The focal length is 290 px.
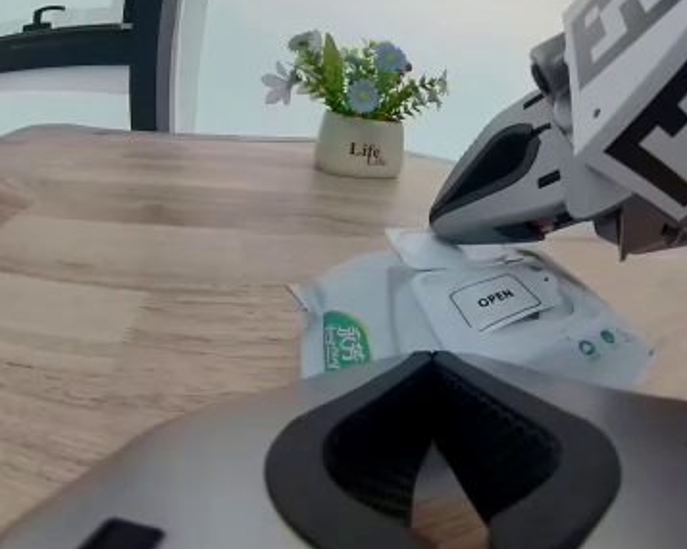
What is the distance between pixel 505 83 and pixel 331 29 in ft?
1.925

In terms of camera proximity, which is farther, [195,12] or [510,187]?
[195,12]

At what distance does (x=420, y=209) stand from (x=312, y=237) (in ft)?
0.454

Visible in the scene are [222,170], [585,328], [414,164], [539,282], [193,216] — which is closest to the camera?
[585,328]

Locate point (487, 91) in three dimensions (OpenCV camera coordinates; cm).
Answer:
(44.5, -59.2, 73.6)

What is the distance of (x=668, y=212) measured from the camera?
0.210ft

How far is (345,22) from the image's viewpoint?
24.05 inches

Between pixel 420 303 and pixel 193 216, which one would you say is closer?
pixel 420 303

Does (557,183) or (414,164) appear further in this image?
(414,164)

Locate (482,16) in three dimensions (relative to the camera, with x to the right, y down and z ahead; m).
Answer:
(0.369, -0.767, 0.581)

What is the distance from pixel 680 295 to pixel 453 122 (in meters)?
0.810

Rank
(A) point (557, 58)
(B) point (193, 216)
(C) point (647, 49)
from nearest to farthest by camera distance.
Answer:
(C) point (647, 49) → (A) point (557, 58) → (B) point (193, 216)

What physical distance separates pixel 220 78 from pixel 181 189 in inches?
24.48

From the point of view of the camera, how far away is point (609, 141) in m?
0.055

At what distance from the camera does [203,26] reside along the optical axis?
600mm

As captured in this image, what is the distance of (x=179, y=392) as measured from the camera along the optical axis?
0.136m

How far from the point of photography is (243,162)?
1.212 feet

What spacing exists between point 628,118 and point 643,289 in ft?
0.979

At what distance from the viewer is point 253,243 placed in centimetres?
23.3

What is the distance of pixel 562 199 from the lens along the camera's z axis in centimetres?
9.8

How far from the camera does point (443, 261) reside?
159 millimetres

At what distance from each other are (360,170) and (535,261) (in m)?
0.265

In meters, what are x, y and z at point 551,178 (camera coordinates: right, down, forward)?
(0.096, -0.043, 0.107)
